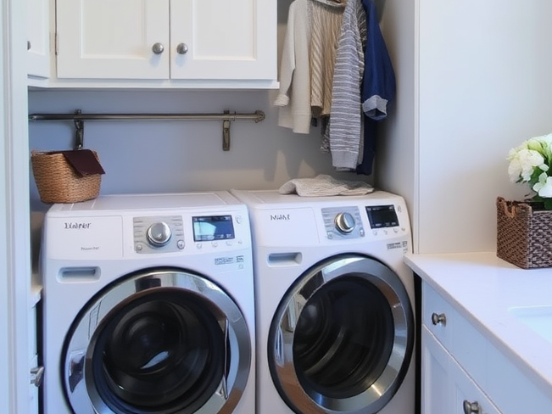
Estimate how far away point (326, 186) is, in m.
2.354
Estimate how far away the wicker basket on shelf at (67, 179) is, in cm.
205.5
